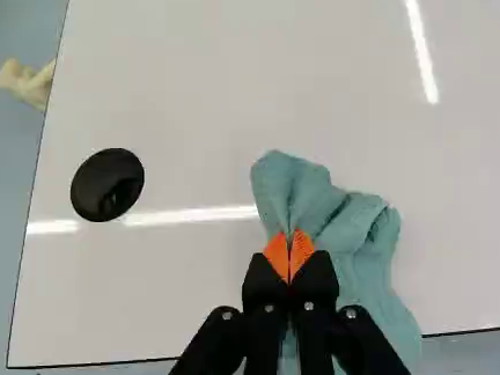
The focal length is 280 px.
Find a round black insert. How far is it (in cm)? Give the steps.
Position in the image: (108, 185)
Opposite edges: (77, 214), (135, 156)
Size in pixels = sqrt((135 - 77)^2 + (214 - 156)^2) = 82 px
Actual size ≈ 8.3 cm
Depth = focal length * actual size / size in pixels = 280 * 8.3 / 82 = 28.3 cm
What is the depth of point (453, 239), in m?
0.26
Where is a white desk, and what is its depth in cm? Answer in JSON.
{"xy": [207, 58], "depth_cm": 34.0}
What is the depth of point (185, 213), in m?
0.28
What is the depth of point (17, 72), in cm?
122.2
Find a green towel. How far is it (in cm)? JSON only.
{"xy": [364, 243], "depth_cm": 23.3}
